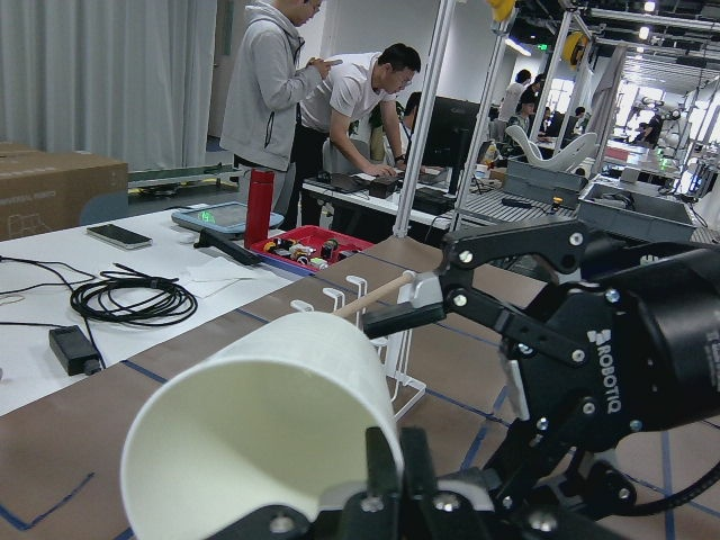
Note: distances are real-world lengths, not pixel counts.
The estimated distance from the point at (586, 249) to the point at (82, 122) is 402.1 cm.
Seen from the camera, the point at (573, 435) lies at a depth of 22.3 cm.
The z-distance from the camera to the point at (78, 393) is 65.2 cm.
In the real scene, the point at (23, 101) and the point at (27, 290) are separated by 281.7 cm, point to point.
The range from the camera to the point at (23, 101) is 318.5 cm.
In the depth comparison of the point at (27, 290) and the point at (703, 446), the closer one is the point at (703, 446).
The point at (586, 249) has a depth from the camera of 22.5 cm.
